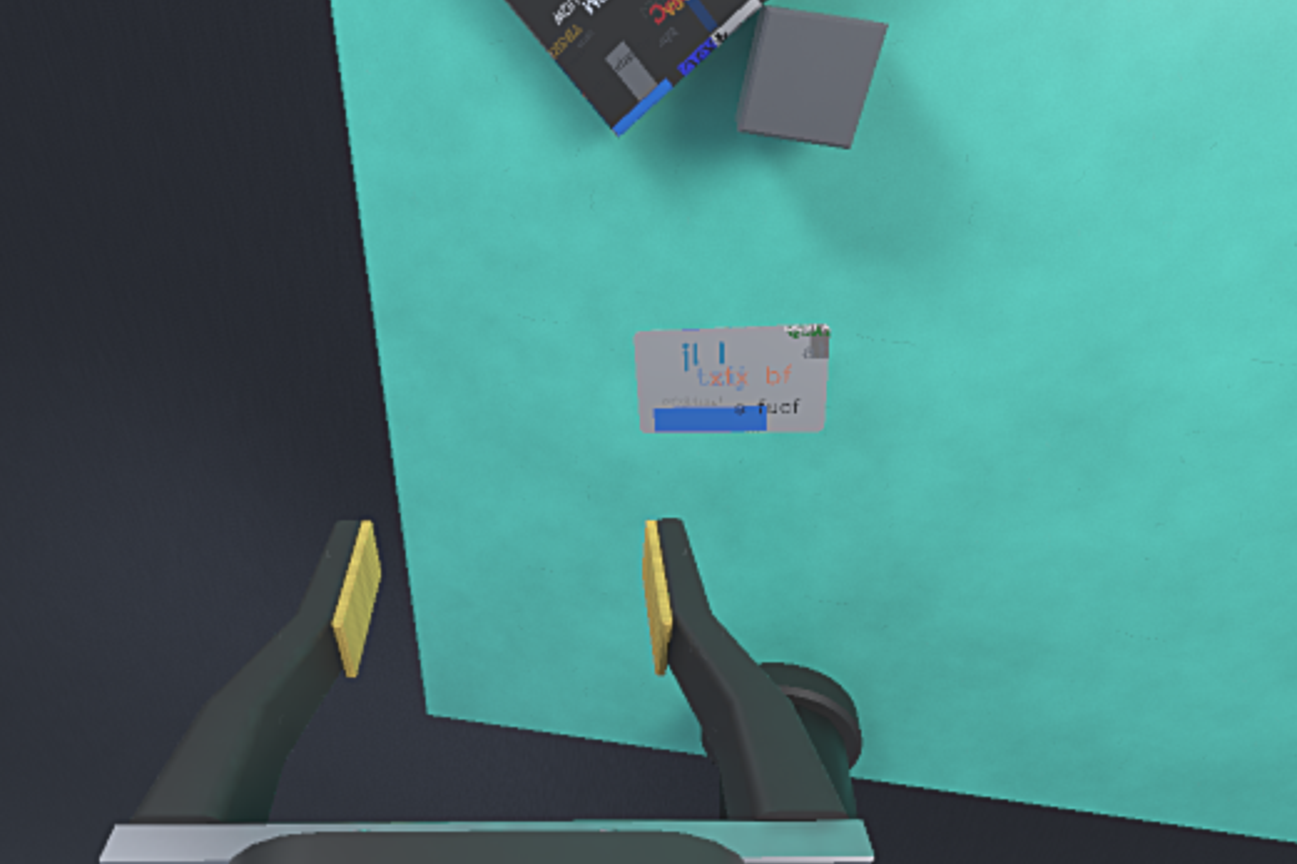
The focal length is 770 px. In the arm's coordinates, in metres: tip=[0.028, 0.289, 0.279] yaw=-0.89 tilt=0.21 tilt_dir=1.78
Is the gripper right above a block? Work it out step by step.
Block: pixel (807, 75)
Going straight down, the gripper lands at: (611, 266)
Error right in the image ≈ 0.067 m
Error up in the image ≈ 0.082 m
Image right, in the arm's axes = (cos(yaw), sin(yaw)) = (cos(-0.89), sin(-0.89)) = (0.629, -0.777)
Image up, in the arm's axes = (-sin(yaw), cos(yaw)) = (0.777, 0.629)
Move = error right × image right + error up × image up = 0.067 × (0.629, -0.777) + 0.082 × (0.777, 0.629) = (0.106, 0.000) m
Target = tip + move = (0.028, 0.289) + (0.106, 0.000) = (0.134, 0.289) m
Distance to move = √(0.106² + 0.000²) = 0.106 m
Lined up (within 0.02 m)? 0.106 ≥ 0.02, so no
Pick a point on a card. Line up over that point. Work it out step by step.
Card: pixel (733, 379)
Going straight down, the gripper lands at: (611, 266)
Error right in the image ≈ 0.058 m
Error up in the image ≈ -0.051 m
Image right, in the arm's axes = (cos(yaw), sin(yaw)) = (cos(-0.89), sin(-0.89)) = (0.629, -0.777)
Image up, in the arm's axes = (-sin(yaw), cos(yaw)) = (0.777, 0.629)
Move = error right × image right + error up × image up = 0.058 × (0.629, -0.777) + (-0.051) × (0.777, 0.629) = (-0.003, -0.077) m
Target = tip + move = (0.028, 0.289) + (-0.003, -0.077) = (0.025, 0.212) m
Distance to move = √((-0.003)² + (-0.077)²) = 0.077 m
Already lined up (within 0.02 m)? 0.077 ≥ 0.02, so no
